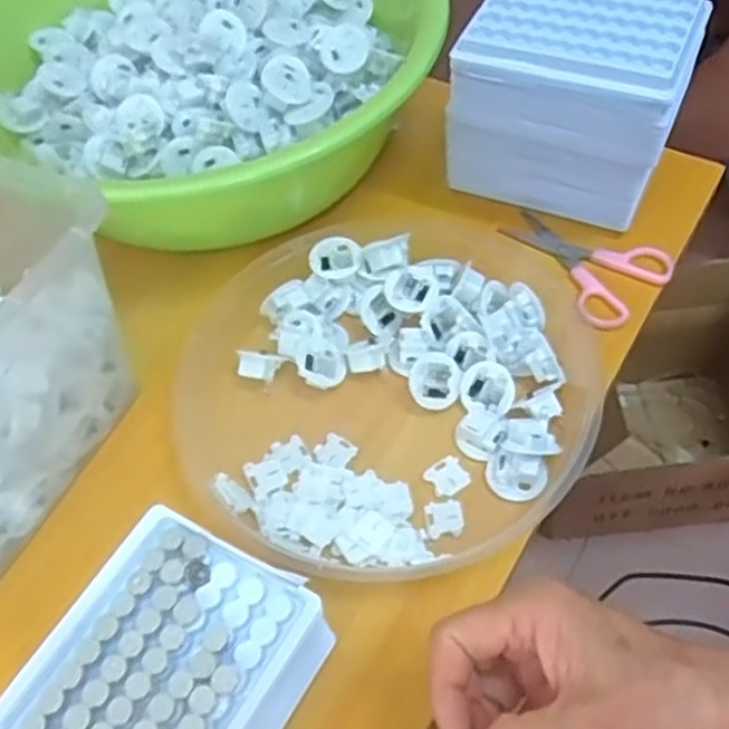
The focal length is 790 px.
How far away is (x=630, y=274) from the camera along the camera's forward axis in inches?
19.91

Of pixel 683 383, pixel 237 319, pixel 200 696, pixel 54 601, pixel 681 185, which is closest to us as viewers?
pixel 200 696

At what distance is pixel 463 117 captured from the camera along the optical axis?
1.607 ft

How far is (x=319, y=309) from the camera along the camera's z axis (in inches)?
19.56

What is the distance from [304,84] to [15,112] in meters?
0.201

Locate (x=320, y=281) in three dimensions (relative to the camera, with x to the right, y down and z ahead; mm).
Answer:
(-27, -51, 490)

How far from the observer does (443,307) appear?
477 mm

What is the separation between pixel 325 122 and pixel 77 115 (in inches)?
6.84

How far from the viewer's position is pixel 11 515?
416 mm

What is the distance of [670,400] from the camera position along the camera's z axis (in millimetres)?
990

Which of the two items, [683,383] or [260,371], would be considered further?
[683,383]

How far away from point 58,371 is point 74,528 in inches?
4.35

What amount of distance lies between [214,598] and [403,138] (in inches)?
15.18

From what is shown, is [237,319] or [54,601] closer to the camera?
[54,601]

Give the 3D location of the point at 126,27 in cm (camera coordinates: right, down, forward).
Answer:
(-17.1, -24.2, 58.0)

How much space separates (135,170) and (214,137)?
5.6 centimetres

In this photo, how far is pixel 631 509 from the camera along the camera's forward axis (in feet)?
2.823

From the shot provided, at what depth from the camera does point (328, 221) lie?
0.555m

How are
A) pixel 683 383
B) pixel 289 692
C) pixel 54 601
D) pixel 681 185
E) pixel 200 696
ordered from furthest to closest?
1. pixel 683 383
2. pixel 681 185
3. pixel 54 601
4. pixel 289 692
5. pixel 200 696

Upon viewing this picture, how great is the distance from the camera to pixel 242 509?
421 millimetres

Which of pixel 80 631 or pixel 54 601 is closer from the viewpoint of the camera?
pixel 80 631

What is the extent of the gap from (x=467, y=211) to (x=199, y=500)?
0.904ft

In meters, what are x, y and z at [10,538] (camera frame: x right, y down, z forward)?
(-0.189, 0.093, 0.424)
